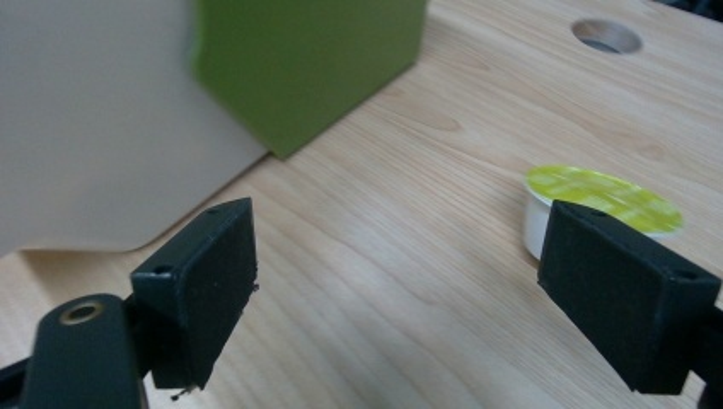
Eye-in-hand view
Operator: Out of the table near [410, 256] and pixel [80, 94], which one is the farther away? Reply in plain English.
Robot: It's the table near [410, 256].
